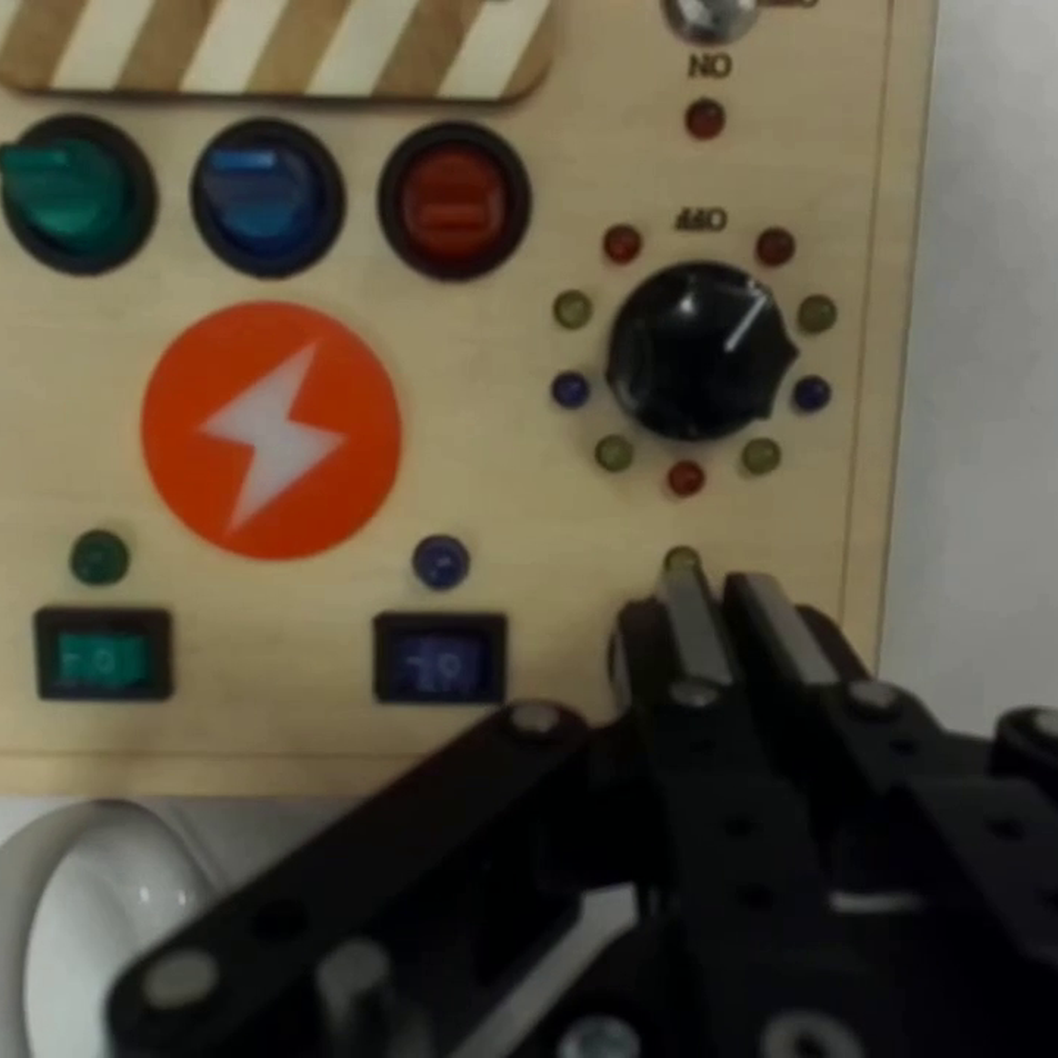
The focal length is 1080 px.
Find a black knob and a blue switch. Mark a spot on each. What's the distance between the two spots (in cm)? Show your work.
Black knob: pixel (701, 348), depth: about 15.2 cm
Blue switch: pixel (443, 657), depth: about 17.1 cm
Gap in the image plane: about 5.9 cm
Depth gap = 17.1 - 15.2 = 1.9 cm
Straight-line distance = sqrt(gap in the image plane^2 + depth gap^2) = sqrt(5.9^2 + 1.9^2) = 6.2 cm
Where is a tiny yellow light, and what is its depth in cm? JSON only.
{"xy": [681, 559], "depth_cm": 16.8}
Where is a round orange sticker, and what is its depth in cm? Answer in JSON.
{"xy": [274, 431], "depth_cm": 16.5}
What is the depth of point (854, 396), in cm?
16.5
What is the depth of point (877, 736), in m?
0.122
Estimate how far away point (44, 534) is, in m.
0.168
